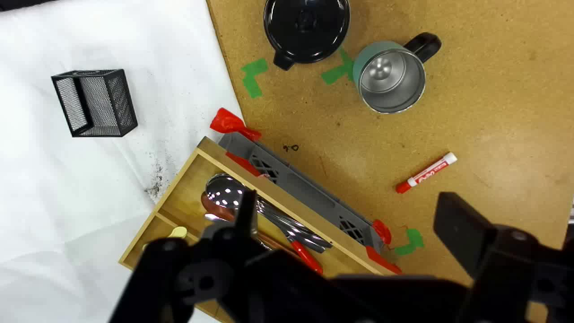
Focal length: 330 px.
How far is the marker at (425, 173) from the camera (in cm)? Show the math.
True span ~ 12.0 cm
Edge pixels: (397, 191), (454, 155)
Apparent span = sqrt((454 - 397)**2 + (191 - 155)**2) = 67 px
Distance = focal length * true span / apparent span = 330 * 12.0 / 67 = 59.1 cm
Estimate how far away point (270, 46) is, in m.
0.559
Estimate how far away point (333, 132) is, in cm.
61.2
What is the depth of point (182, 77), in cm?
59.7
